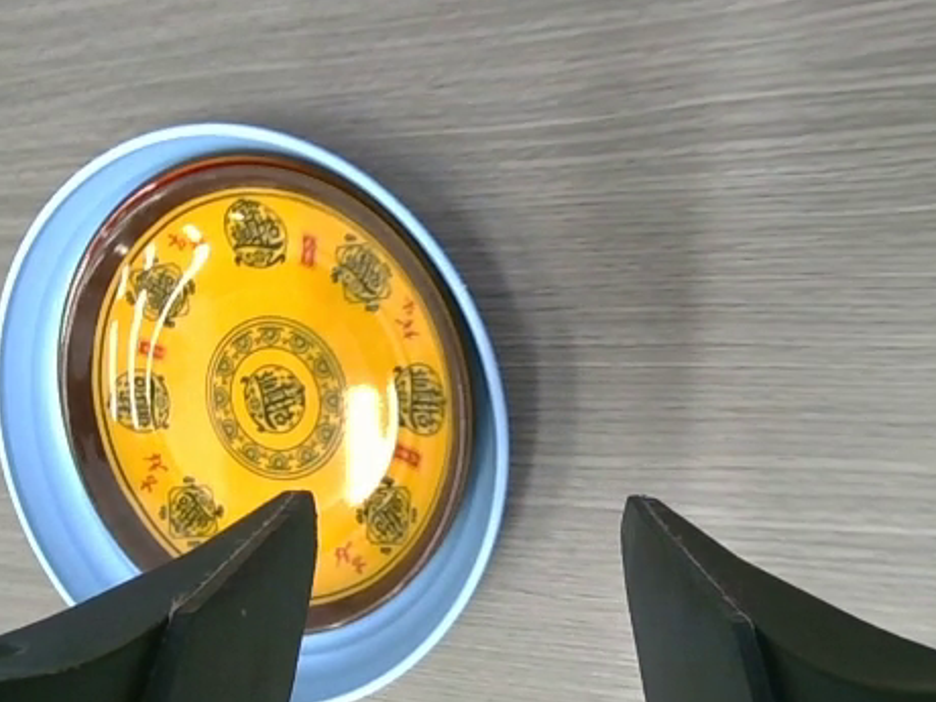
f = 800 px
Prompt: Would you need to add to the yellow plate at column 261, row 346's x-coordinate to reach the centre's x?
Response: Yes.

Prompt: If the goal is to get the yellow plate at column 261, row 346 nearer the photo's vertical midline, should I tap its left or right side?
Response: Left.

